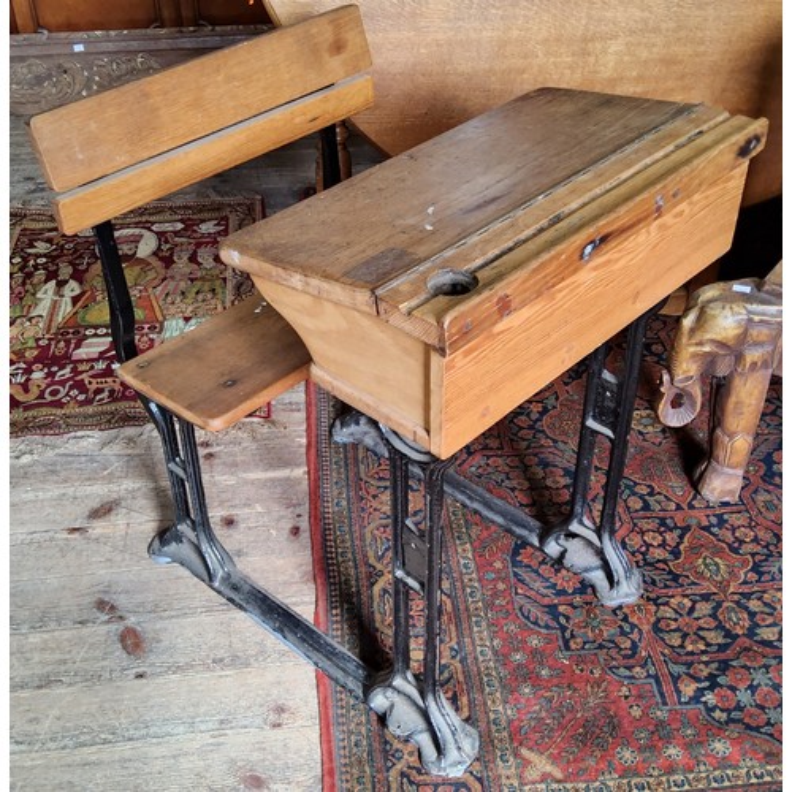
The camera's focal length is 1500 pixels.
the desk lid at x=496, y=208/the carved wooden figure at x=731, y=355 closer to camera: desk lid
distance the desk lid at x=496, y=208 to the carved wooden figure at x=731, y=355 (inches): 25.6
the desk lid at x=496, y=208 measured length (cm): 59.3
